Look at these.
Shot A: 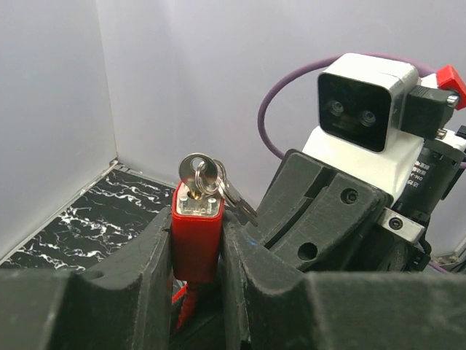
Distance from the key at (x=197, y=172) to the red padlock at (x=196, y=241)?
Roughly 2.5 centimetres in a straight line.
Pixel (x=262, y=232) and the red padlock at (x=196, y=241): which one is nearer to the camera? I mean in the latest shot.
The red padlock at (x=196, y=241) is closest.
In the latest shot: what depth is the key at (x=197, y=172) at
It's about 11.6 centimetres away.
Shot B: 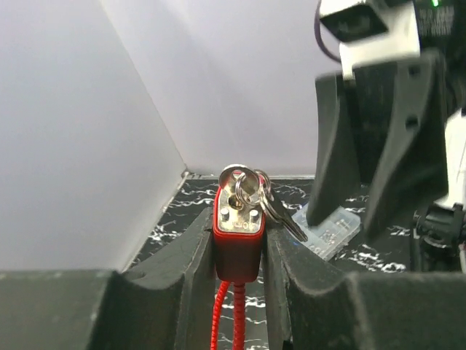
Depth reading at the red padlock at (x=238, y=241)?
11.0 centimetres, roughly.
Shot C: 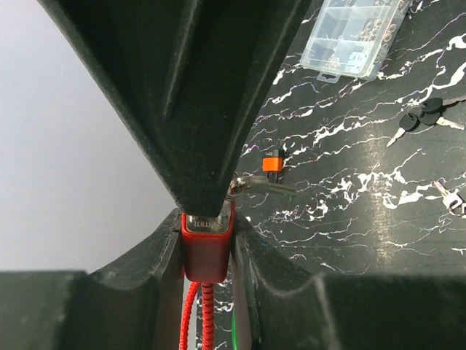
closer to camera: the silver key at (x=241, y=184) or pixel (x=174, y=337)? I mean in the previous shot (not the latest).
Pixel (x=174, y=337), it seems.
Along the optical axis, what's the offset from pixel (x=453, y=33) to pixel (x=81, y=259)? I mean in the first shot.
By about 13.9 centimetres.
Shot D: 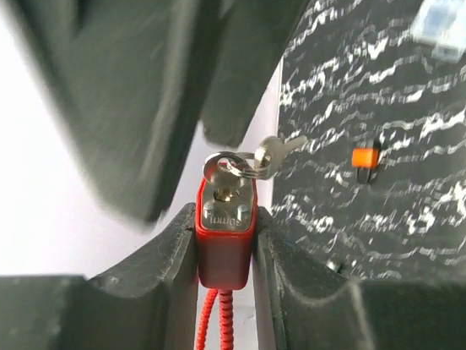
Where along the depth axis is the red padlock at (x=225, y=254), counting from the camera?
Somewhere near 11.3 centimetres.
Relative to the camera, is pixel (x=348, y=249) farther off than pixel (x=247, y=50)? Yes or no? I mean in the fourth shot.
yes
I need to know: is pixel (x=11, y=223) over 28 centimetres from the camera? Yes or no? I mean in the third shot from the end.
yes
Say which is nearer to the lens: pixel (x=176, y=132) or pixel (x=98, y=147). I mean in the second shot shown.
Pixel (x=98, y=147), by the look of it.
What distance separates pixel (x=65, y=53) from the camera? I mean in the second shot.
Maybe 75.3 centimetres.
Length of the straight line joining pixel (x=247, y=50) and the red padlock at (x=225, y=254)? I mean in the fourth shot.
Just about 6.5 centimetres.
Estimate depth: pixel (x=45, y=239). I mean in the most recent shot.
Around 63.2 centimetres.
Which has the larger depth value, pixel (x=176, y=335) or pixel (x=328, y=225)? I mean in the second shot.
Pixel (x=328, y=225) is more distant.
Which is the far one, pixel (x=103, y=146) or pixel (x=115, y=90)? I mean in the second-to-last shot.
Pixel (x=103, y=146) is the more distant one.
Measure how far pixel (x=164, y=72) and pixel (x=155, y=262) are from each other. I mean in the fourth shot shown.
Close to 4.6 centimetres.
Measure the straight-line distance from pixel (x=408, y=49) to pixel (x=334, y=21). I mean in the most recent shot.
Close to 22.2 centimetres.
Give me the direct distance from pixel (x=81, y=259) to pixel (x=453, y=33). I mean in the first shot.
The distance is about 89.5 centimetres.
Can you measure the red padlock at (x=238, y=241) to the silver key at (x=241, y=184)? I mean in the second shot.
It comes to 2.1 centimetres.
